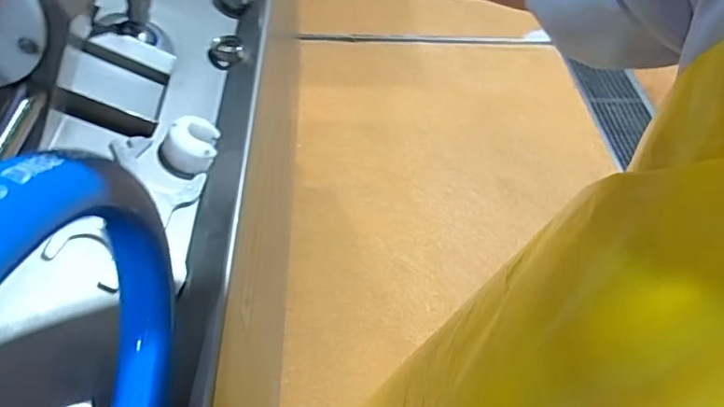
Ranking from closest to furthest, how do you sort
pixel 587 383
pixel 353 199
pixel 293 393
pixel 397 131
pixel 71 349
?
pixel 587 383 < pixel 71 349 < pixel 293 393 < pixel 353 199 < pixel 397 131

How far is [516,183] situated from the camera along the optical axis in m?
1.994

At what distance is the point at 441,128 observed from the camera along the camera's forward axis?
2.229 meters

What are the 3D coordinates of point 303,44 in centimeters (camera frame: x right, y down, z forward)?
(-27.3, -74.5, 247.9)

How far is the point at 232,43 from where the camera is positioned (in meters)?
0.818

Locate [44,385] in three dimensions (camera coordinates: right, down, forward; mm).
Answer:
(-274, 156, 456)

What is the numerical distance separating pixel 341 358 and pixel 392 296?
0.849 feet

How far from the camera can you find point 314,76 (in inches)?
92.72

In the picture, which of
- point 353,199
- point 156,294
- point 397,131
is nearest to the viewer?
point 156,294

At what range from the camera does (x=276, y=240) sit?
5.709ft

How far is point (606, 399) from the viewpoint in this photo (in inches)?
7.99

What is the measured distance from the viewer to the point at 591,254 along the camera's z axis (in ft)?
0.825

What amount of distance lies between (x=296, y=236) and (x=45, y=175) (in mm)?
1509

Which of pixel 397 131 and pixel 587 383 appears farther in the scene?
pixel 397 131

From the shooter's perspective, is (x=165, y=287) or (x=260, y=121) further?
(x=260, y=121)

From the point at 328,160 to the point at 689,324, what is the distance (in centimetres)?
185.8

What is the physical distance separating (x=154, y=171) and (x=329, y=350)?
104.9 centimetres

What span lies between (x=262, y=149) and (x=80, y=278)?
4.878 ft

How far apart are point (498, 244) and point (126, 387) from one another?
1554 millimetres

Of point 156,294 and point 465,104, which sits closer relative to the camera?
point 156,294

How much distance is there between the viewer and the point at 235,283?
62.93 inches

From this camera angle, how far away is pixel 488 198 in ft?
6.408

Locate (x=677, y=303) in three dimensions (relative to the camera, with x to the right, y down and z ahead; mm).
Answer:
(114, 36, 192)
